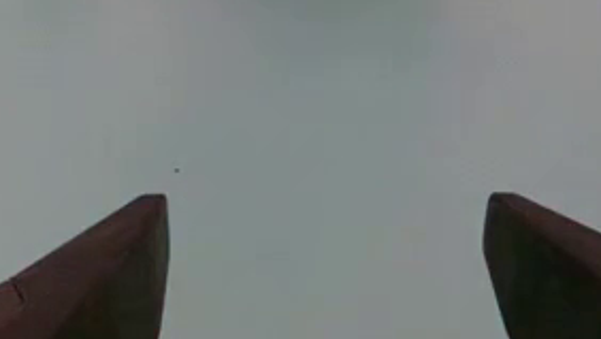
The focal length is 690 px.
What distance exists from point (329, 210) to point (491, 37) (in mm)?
128

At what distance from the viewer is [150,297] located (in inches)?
3.69

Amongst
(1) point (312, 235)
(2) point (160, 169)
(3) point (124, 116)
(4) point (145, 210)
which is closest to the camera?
(4) point (145, 210)

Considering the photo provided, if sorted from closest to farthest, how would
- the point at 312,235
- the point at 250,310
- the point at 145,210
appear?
the point at 145,210 < the point at 250,310 < the point at 312,235

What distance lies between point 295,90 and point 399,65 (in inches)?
1.88

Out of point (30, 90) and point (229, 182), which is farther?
point (30, 90)

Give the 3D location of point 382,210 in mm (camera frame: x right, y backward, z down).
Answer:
(27, -237, 13)

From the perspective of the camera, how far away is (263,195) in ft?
0.791

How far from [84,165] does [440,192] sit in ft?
0.417

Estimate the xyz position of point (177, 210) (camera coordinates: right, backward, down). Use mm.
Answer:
(-42, -235, 13)

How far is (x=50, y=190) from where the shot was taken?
23.9 cm

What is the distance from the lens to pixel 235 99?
0.278 m

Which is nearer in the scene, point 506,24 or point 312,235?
point 312,235

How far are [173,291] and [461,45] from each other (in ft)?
0.558

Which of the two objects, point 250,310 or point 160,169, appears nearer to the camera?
point 250,310

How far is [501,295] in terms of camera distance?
0.104 m

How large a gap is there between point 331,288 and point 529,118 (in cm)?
11.3

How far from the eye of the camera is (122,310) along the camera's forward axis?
0.083 meters

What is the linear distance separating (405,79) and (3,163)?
162 millimetres

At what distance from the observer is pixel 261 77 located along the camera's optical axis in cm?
28.7

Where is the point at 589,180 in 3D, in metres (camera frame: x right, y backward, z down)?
(0.100, -0.248, 0.003)

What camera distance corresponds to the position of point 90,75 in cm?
28.7

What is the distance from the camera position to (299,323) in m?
0.206
